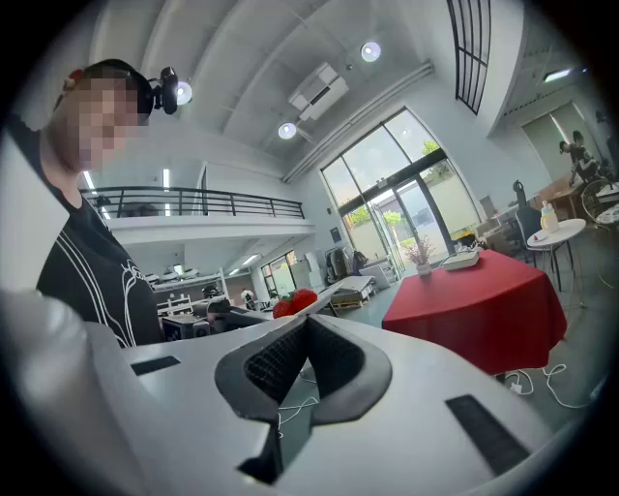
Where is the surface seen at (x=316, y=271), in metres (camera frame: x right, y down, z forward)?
(0.253, 0.862, 4.851)

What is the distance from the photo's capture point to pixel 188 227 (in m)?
2.63

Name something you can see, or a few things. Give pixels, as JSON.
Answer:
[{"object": "strawberries", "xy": [295, 303]}, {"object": "red table", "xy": [483, 292]}]

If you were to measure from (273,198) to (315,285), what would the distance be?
3.31 meters

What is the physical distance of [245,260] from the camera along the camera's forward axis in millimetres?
5275

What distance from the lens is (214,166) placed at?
12.015 feet

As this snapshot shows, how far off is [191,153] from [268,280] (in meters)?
6.50

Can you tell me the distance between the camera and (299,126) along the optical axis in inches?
164.39

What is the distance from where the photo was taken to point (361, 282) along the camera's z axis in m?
3.23

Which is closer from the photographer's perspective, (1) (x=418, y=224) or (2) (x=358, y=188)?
(1) (x=418, y=224)

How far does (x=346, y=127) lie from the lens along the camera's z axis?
12.308 ft

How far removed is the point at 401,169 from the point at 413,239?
2035 millimetres

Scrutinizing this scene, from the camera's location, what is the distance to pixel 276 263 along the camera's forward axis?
7232 millimetres

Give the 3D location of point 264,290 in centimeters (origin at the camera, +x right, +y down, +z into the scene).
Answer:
(-240.0, 236.9, 749.5)

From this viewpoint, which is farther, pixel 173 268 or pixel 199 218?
pixel 173 268

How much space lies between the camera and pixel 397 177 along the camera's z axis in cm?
356.9

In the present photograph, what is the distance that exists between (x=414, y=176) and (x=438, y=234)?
1701 millimetres
